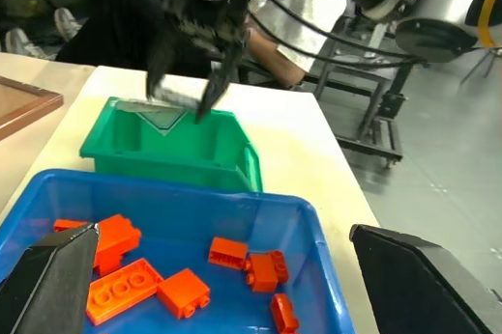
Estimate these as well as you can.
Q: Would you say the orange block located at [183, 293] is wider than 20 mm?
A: Yes.
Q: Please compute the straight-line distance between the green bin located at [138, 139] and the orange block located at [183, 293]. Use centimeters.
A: About 20.9 cm.
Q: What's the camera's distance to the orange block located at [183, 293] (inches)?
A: About 11.1 in from the camera.
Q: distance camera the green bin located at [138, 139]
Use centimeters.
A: Looks like 42.4 cm.
